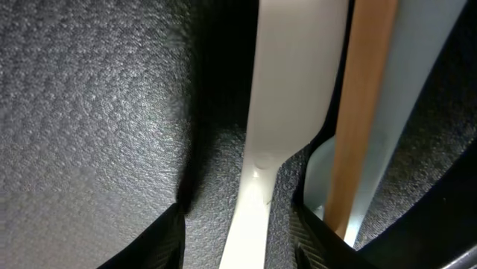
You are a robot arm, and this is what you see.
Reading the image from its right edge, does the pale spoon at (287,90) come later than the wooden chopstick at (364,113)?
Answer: yes
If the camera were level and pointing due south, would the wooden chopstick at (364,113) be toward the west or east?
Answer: west
